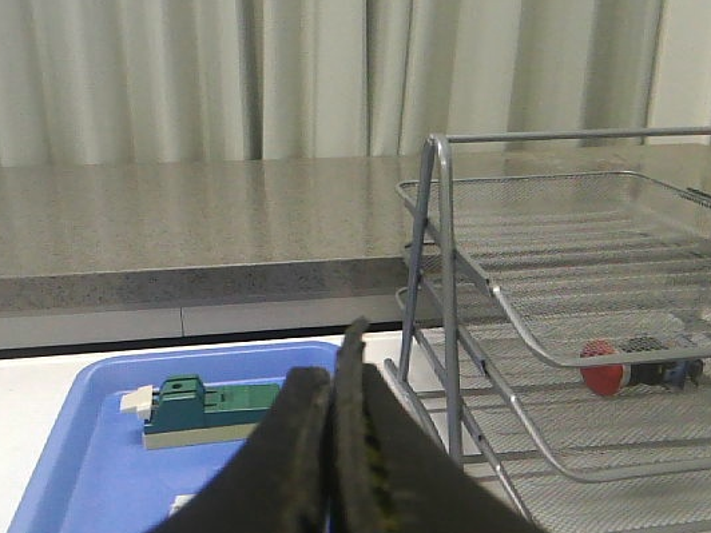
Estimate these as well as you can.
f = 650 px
(1) What's the z-distance of the point at <380, 285> from the camera? Answer in inches. Reply in plain English.
Solution: Around 29.9 inches.
(2) What is the direct line distance between the point at <294, 318> and the point at <298, 442>? Answer in inches. Reply in plain English.
Solution: The distance is about 26.5 inches.
(3) distance camera the point at <294, 318>
Answer in inches. Reply in plain English.
Solution: Maybe 29.9 inches.
(4) Q: distance between the point at <233, 128> and the point at <380, 285>? Answer in inches. Reply in plain English.
Solution: Approximately 25.4 inches.
(5) How far from the point at <646, 215> is the point at <6, 382>? Answer in inches. Reply in plain English.
Solution: ~26.3 inches
(6) What's the depth of the point at <6, 382> in this frame? Answer in inches. Reply in plain English.
Solution: I'd say 26.2 inches.
(7) Depth check: which is nearer the camera, the point at <646, 215> or the point at <233, 128>? Reply in plain English.
Solution: The point at <646, 215> is in front.
(8) What distance is the point at <298, 442> from the camera at? Answer in inches. Reply in plain English.
Solution: About 3.5 inches from the camera.
